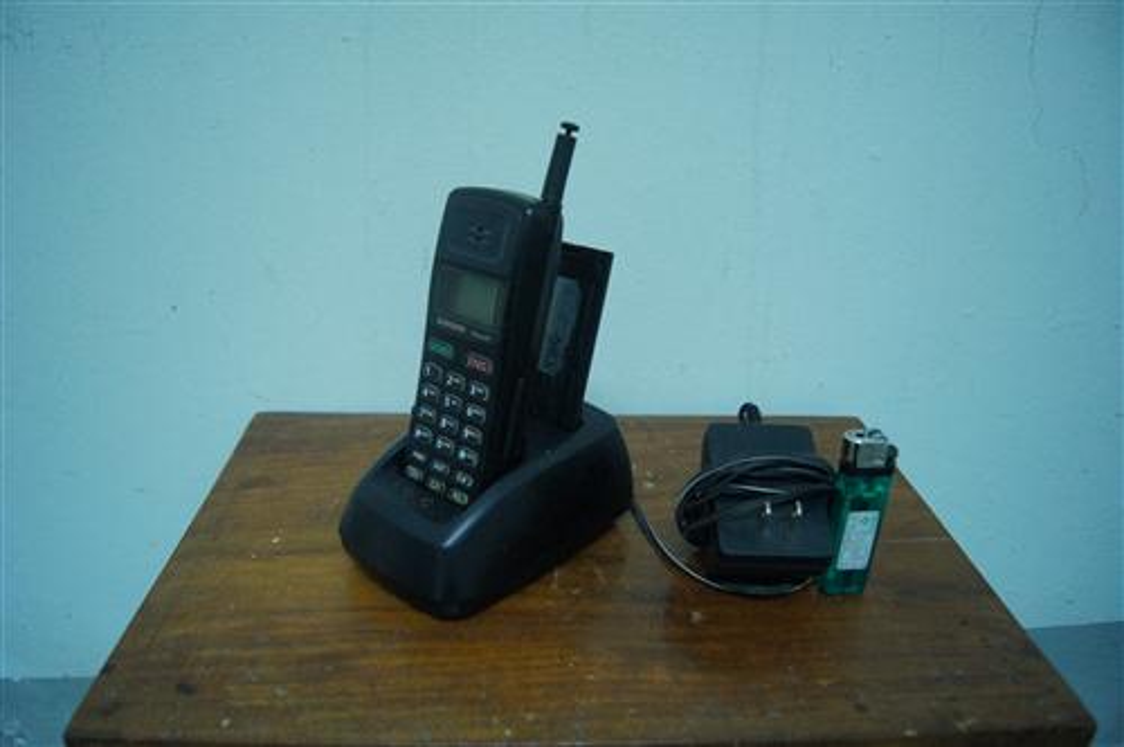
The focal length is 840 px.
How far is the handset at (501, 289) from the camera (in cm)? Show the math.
Edges: (560, 125), (498, 476)
Real size ≈ 15.9 cm
Apparent size = √((560 - 498)² + (476 - 125)²) = 356 px
Depth = focal length × real size / apparent size = 840 × 15.9 / 356 = 37.5 cm
